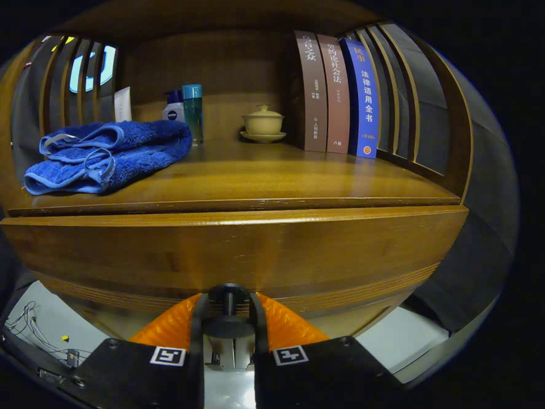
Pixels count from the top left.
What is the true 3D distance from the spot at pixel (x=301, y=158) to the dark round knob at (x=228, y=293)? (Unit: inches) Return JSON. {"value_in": 7.4}
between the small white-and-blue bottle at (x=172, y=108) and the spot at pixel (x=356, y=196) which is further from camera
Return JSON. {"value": "small white-and-blue bottle at (x=172, y=108)"}
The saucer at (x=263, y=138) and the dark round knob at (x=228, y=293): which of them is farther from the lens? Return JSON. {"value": "saucer"}
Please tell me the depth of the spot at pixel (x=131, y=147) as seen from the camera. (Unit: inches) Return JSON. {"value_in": 5.8}
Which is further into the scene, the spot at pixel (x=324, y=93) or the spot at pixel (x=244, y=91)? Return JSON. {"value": "spot at pixel (x=244, y=91)"}
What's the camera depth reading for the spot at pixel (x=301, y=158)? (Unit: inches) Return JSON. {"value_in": 9.3}
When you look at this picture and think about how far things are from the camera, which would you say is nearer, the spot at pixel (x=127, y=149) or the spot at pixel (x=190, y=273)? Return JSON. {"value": "spot at pixel (x=190, y=273)"}
